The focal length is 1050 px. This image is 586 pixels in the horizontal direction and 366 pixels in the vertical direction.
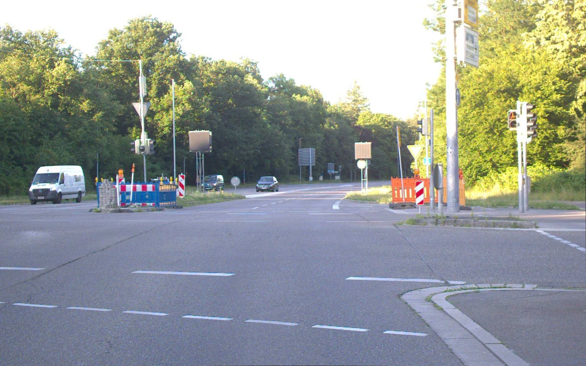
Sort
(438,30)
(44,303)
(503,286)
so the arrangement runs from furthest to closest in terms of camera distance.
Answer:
(438,30), (503,286), (44,303)

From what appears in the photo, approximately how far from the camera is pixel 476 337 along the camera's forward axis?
9.03m

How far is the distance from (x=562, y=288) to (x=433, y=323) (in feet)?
10.1

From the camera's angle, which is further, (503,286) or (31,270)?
(31,270)

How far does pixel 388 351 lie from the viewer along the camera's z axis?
8.45 m

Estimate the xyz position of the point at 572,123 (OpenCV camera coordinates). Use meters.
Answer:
(16.80, -3.27, 62.38)

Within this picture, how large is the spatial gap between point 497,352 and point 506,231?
44.2ft

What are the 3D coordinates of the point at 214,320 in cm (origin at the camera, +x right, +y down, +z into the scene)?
(-73, 134, 997)

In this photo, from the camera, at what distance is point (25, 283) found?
528 inches

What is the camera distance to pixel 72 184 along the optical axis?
70750mm

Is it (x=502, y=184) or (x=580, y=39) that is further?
(x=580, y=39)

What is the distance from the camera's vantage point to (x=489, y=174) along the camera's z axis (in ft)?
210

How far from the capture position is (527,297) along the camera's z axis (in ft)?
38.2

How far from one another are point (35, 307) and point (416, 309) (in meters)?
4.01

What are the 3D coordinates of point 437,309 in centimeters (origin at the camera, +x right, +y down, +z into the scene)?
(152, 134, 1084)

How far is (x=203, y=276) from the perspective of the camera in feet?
45.6

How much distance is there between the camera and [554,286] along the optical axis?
12537 mm

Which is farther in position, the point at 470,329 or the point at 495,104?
the point at 495,104

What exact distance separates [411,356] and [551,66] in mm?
56404

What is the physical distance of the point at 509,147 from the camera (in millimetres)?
59071

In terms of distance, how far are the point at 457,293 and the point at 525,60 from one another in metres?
53.3

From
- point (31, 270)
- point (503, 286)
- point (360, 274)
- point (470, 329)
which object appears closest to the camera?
point (470, 329)

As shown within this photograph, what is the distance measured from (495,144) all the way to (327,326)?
51.4 meters
